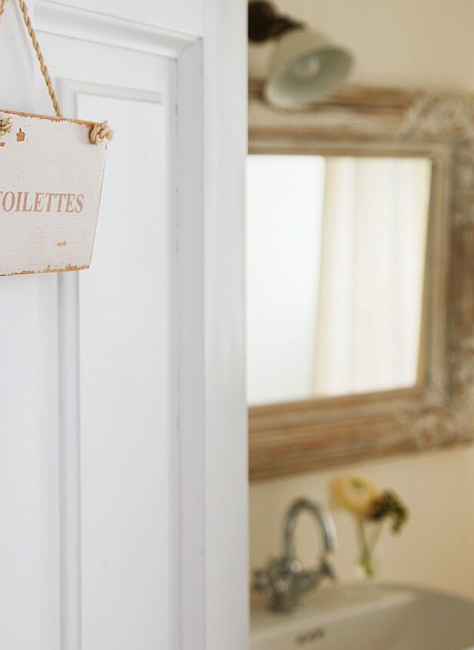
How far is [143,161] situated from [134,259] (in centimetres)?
8

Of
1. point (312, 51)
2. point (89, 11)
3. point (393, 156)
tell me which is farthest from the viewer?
point (393, 156)

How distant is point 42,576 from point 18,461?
0.10 meters

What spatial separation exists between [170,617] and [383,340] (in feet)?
3.76

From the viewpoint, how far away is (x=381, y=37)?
1.87 meters

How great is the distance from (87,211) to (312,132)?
1133 millimetres

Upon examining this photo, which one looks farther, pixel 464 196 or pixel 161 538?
pixel 464 196

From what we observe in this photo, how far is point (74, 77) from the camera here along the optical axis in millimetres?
700

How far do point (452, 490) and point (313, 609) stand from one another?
0.60 m

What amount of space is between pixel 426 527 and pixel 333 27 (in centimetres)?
107

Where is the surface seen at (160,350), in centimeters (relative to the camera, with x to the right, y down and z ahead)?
(-7, 2, 80)

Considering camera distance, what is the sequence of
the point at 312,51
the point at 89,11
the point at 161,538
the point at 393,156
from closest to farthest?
the point at 89,11 < the point at 161,538 < the point at 312,51 < the point at 393,156

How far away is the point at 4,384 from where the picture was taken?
0.64 m

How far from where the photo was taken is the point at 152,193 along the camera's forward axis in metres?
0.79

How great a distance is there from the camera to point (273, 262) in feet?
5.60

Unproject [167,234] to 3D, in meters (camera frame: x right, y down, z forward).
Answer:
(-0.06, -0.08, 0.81)

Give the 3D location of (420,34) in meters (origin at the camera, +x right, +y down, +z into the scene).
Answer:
(0.38, -0.60, 1.94)

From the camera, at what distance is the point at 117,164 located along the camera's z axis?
2.46 ft

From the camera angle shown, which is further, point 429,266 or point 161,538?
point 429,266

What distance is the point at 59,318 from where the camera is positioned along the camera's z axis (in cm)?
70

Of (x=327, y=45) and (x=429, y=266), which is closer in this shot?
(x=327, y=45)

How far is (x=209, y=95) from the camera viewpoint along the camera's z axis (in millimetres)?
820

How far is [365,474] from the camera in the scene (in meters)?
1.89
